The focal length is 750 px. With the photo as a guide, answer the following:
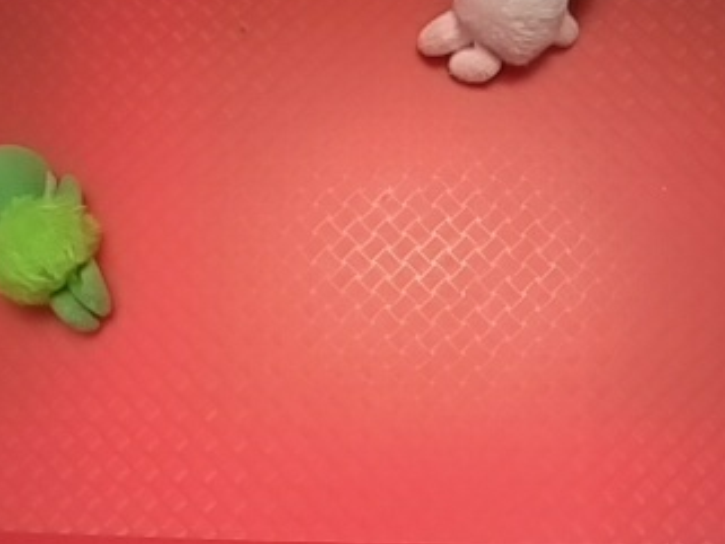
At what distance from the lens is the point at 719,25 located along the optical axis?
0.327 m

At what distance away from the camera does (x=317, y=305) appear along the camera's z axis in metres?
0.307

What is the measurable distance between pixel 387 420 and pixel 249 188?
0.113 metres

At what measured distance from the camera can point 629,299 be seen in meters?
0.302

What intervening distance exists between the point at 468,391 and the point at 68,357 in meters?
0.165

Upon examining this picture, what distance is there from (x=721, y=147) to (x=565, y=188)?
0.227 ft

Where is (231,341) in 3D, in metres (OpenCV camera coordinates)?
(-0.054, 0.028, 0.306)

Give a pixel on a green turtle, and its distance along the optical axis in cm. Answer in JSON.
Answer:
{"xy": [35, 238], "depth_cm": 29.2}

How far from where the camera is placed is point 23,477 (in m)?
0.298

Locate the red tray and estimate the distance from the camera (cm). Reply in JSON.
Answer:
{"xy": [373, 511], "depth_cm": 28.7}

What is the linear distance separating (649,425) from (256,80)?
0.218m

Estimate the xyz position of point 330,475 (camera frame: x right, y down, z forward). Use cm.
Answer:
(-1.3, 8.0, 29.1)

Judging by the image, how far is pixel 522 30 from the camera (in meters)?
0.306

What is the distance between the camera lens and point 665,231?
308 mm

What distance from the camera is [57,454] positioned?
299 mm

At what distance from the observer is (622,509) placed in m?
0.282
